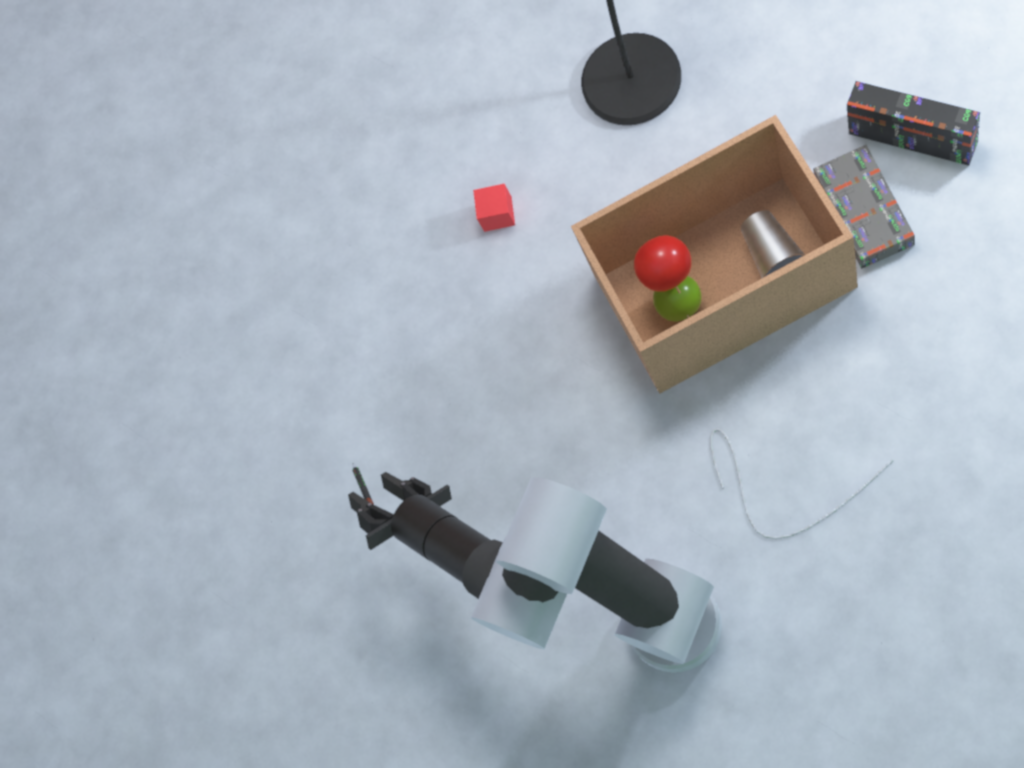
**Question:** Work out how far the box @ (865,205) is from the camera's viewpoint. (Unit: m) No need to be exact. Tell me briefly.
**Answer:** It's 2.2 m away.

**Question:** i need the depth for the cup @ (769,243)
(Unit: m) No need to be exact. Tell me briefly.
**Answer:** That's 2.2 m.

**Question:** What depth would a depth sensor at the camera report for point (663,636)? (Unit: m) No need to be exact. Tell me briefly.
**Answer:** The depth is 2.0 m.

